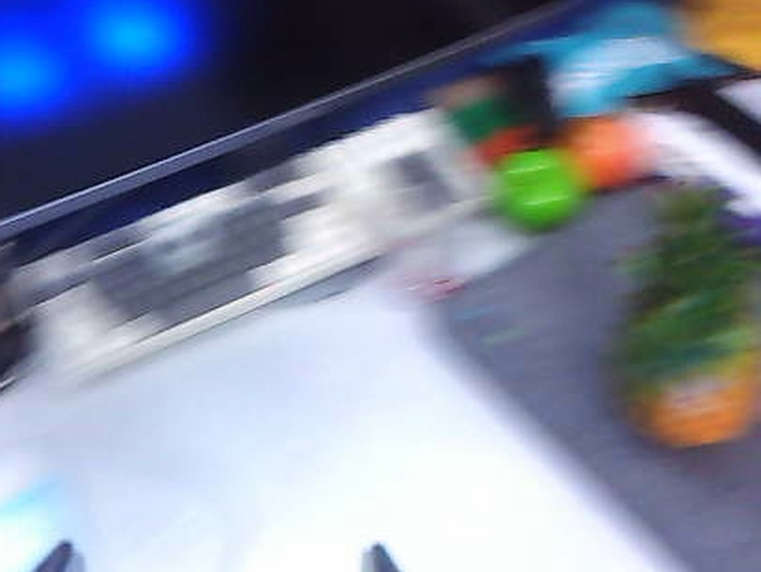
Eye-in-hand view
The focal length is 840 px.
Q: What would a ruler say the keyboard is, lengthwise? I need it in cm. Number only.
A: 44.2
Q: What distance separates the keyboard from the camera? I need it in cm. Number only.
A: 79.2
